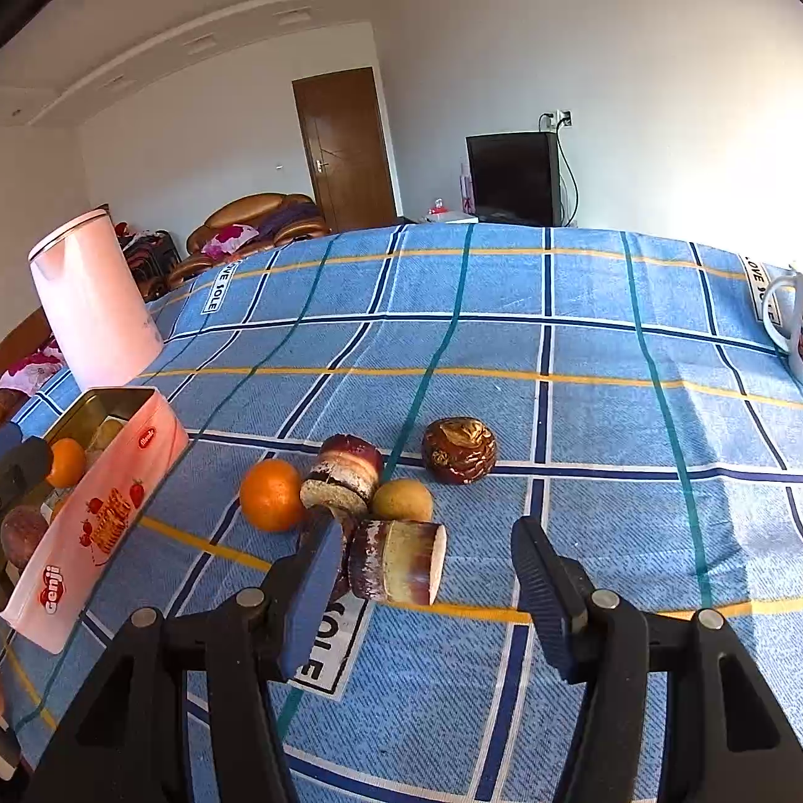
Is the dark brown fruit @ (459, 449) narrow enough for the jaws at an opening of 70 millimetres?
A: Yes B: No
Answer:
A
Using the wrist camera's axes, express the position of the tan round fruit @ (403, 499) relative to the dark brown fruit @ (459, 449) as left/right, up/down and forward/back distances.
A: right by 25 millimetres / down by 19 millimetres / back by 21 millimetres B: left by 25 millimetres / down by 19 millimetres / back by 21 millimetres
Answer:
B
